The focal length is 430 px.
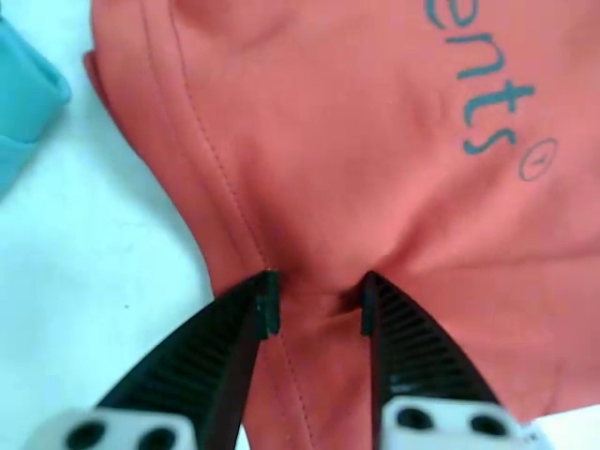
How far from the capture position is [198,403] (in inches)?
3.26

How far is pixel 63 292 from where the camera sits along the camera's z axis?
13.8 cm

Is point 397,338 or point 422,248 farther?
point 422,248

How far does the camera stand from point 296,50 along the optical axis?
0.424 ft

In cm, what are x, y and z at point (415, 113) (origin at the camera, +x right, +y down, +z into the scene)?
(4.0, -3.4, 13.7)

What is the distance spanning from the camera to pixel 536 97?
5.60 inches

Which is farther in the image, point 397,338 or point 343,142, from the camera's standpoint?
point 343,142

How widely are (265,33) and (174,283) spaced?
0.274 ft

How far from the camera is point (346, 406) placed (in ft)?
0.474

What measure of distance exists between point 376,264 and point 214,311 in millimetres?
55

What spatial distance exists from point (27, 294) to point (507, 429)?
138mm

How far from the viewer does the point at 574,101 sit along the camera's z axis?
143mm

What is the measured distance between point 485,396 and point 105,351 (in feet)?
0.385

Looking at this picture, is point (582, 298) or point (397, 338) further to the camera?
point (582, 298)

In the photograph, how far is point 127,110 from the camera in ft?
0.413

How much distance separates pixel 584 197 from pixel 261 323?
0.390 ft

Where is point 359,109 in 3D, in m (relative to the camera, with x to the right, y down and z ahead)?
(0.022, -0.035, 0.134)

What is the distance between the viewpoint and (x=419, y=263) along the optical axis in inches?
5.59

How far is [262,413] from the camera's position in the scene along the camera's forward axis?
0.144 meters

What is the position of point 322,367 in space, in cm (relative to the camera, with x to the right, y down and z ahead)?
(1.1, 5.0, 14.4)

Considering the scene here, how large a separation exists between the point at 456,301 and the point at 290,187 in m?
0.071
